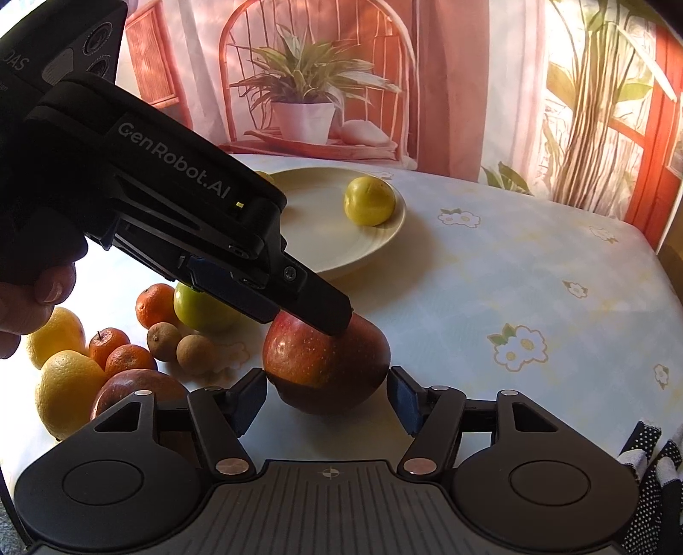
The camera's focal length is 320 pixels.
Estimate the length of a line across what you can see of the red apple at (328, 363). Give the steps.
Physical span: about 5.3 cm
Endpoints: (262, 362), (389, 365)
Apparent span = sqrt((389 - 262)^2 + (365 - 362)^2) = 127 px
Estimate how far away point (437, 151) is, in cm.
48.1
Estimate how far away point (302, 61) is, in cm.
45.0
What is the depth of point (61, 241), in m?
0.087
